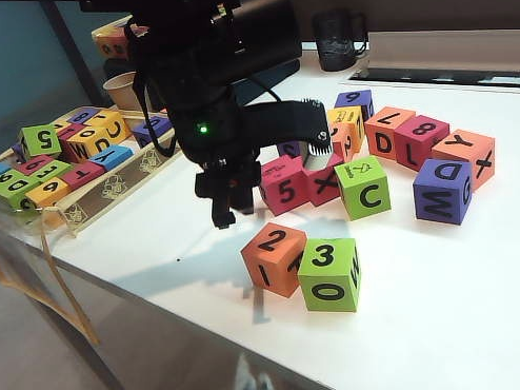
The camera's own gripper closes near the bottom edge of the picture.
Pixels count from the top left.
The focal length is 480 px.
Give the horizontal offset in the image from the fingertips to the green cube at pixel (x=330, y=275). In meters, please. Use signs: + is right. -> 0.031
how far forward along the approach axis is the orange cube at pixel (x=273, y=257) relative to the finger tips
In meters, please. -> 0.315
The green cube at pixel (x=330, y=275): how far in front of the fingers, along the direction the hand points, in meters? -> 0.278
